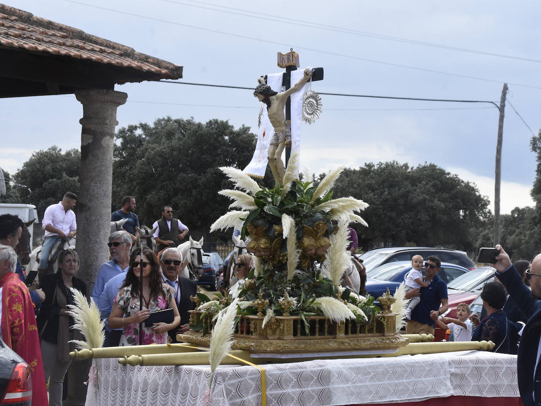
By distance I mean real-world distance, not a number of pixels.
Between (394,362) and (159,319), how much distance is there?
7.54ft

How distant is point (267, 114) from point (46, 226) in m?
4.09

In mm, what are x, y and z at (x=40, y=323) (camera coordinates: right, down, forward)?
(-2548, 1333, 7349)

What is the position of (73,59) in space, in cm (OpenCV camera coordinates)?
(-254, -186, 855)

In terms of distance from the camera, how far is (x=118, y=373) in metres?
4.60

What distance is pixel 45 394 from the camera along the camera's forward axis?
5.73 m

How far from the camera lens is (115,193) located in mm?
46161

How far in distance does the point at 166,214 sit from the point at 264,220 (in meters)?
8.38

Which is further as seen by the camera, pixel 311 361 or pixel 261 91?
pixel 261 91

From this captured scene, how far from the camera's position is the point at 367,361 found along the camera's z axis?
4308 mm

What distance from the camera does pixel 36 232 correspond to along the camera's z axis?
46649 millimetres

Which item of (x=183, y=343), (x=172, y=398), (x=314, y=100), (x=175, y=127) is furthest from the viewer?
(x=175, y=127)

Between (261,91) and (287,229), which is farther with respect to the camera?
(261,91)

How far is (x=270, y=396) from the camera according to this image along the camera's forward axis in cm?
391

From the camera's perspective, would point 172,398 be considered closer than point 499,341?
Yes

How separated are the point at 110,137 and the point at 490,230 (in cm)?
5738

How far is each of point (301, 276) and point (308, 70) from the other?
21.5 ft

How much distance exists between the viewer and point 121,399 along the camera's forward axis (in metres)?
4.54

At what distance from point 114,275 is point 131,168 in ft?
130

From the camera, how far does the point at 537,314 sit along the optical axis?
12.9ft

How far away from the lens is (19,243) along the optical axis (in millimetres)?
11456

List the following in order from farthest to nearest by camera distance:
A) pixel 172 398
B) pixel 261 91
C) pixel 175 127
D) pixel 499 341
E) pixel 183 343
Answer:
pixel 175 127 → pixel 261 91 → pixel 499 341 → pixel 183 343 → pixel 172 398

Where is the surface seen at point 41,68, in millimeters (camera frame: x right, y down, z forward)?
(-3054, -1790, 8859)
